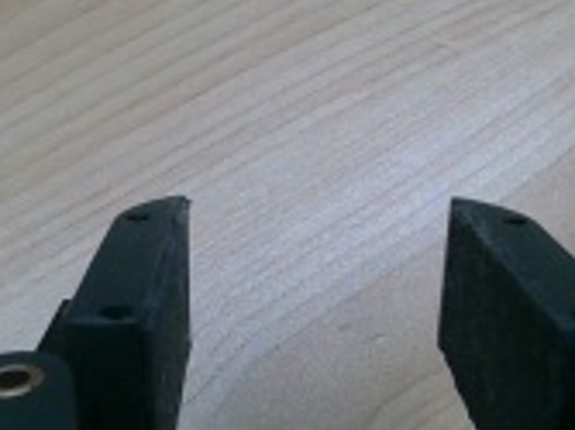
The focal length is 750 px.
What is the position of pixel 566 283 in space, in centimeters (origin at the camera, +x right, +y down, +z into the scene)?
(3.0, 0.7, 8.2)

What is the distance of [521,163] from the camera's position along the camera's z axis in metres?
0.18

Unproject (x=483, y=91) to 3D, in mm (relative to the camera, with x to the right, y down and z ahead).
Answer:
(48, -31, 188)

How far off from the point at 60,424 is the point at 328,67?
0.14m

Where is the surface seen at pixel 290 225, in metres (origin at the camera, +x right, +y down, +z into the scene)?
(0.001, 0.002, 0.166)

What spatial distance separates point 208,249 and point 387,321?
0.04 meters

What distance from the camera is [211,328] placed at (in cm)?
15.1

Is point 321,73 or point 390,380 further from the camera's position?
point 321,73

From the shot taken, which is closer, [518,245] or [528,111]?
[518,245]

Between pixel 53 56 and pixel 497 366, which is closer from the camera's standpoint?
pixel 497 366

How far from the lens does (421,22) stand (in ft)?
0.66

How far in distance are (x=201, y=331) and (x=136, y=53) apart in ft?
0.27

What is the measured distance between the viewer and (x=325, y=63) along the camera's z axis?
7.55 inches

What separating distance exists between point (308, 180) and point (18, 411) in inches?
4.50

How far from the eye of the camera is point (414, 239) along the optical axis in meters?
0.16

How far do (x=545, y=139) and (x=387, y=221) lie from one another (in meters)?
0.04

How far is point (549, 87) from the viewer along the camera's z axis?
0.19 metres

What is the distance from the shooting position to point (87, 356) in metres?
0.07

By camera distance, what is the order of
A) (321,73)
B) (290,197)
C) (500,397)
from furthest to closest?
(321,73) > (290,197) > (500,397)

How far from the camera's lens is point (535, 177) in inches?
6.85

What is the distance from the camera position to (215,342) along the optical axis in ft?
0.49

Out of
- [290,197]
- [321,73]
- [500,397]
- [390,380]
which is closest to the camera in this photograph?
[500,397]
